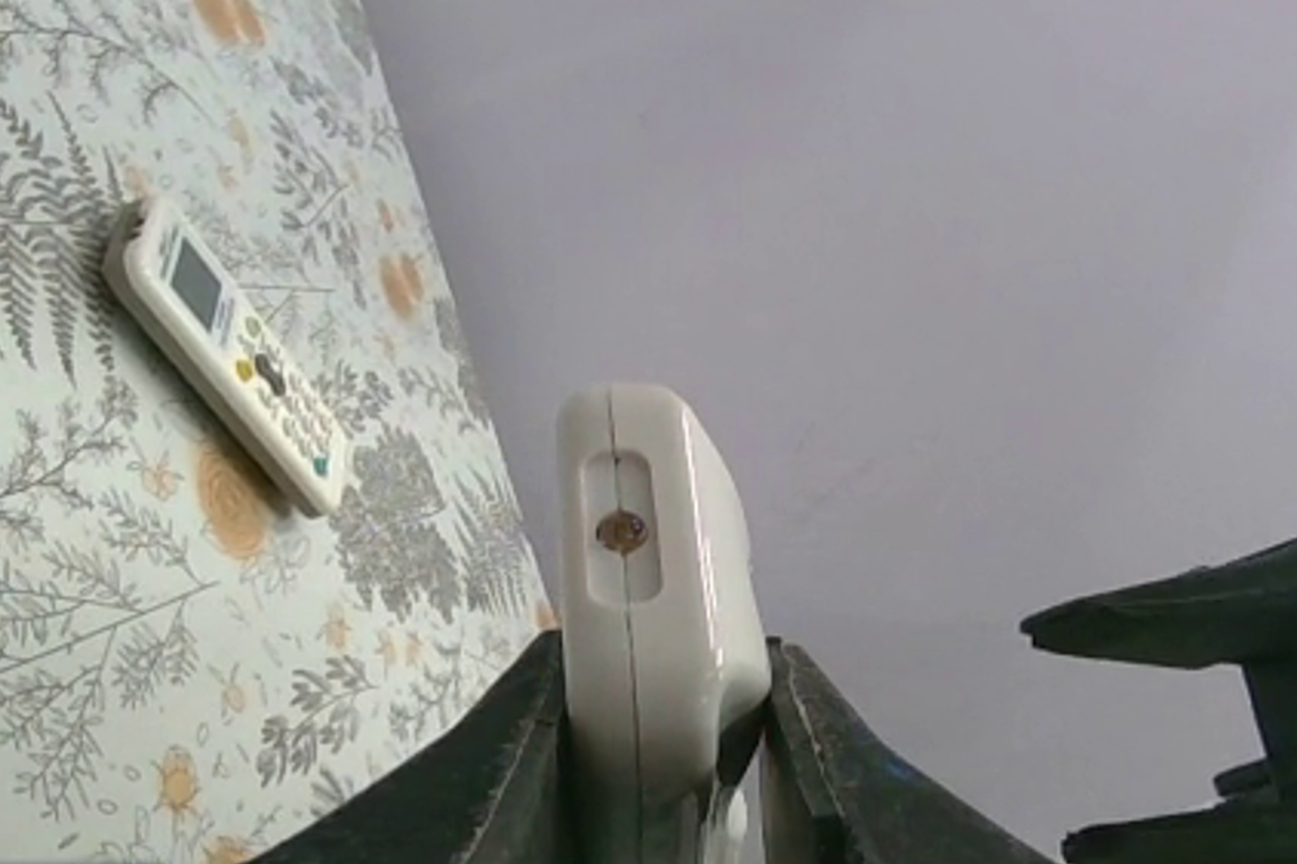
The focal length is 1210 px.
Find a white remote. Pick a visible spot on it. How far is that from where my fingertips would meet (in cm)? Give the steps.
Where the fingertips would meet: pixel (674, 664), depth: about 14.9 cm
White remote: pixel (167, 275), depth: about 39.8 cm
Forward = object depth - fingertip depth = 39.8 - 14.9 = 24.9 cm
Right of the fingertips: about -17.1 cm
Down from the fingertips: about -9.9 cm
Distance = sqrt(forward^2 + right^2 + down^2) = sqrt(24.9^2 + (-17.1)^2 + (-9.9)^2) = 31.8 cm
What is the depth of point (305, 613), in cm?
47.1
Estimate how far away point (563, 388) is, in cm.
84.7
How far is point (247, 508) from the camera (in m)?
0.451
